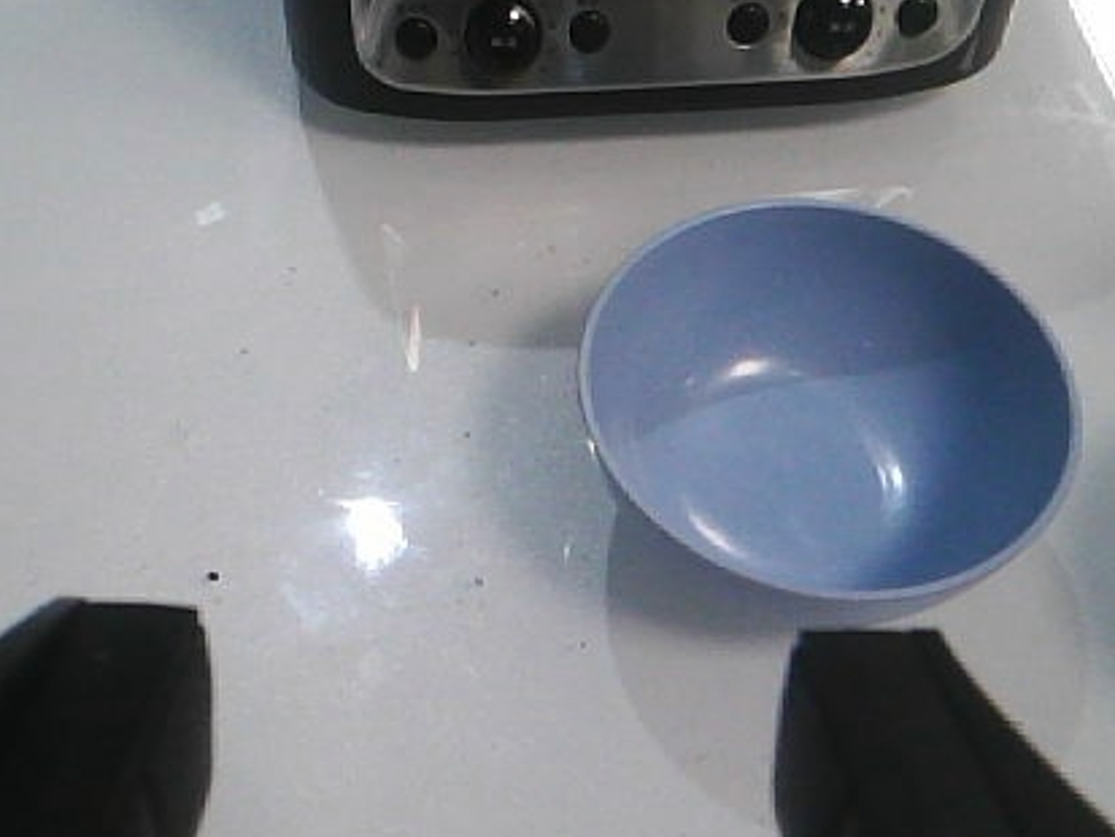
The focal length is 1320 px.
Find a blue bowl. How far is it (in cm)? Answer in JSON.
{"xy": [822, 395], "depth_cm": 41.9}
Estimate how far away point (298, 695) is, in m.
0.367
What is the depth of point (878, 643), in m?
0.108
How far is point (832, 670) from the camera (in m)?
0.104
